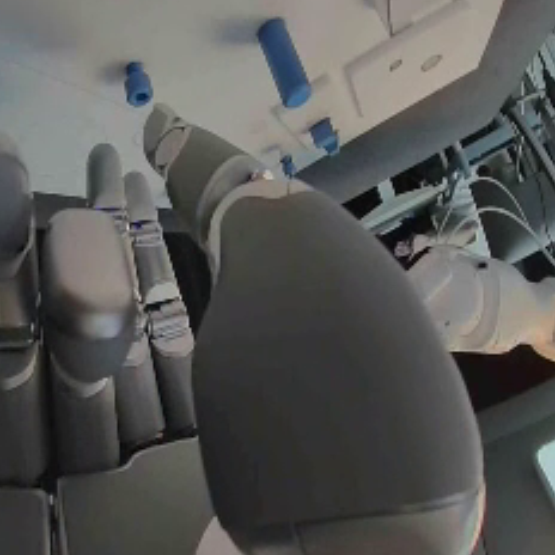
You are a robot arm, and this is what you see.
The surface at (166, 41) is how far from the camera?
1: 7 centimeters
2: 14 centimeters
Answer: 2
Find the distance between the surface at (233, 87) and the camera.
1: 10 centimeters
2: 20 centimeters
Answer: 2
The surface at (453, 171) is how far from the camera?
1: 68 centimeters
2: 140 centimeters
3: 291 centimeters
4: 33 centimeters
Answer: 2
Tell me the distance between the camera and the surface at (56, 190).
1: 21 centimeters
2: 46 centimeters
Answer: 1
